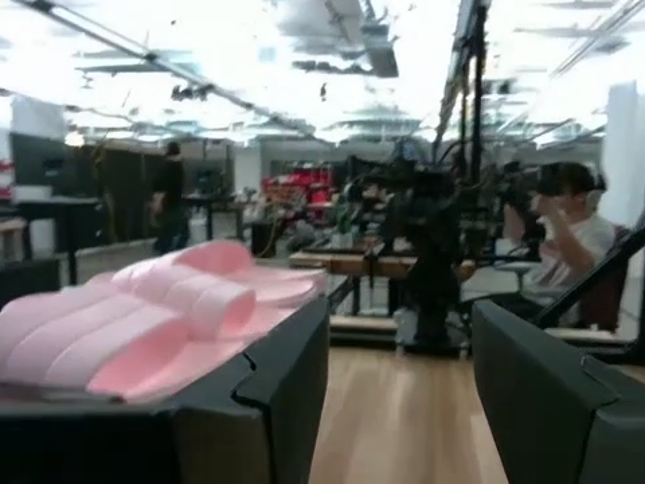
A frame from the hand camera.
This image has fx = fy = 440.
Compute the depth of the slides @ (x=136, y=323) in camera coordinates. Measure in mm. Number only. 279
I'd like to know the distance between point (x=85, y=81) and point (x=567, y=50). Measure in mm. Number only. 5054
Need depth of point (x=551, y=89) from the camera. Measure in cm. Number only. 478.7
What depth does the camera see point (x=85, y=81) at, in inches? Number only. 179.3
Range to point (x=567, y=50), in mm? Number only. 4529
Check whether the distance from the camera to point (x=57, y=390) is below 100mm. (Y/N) N.
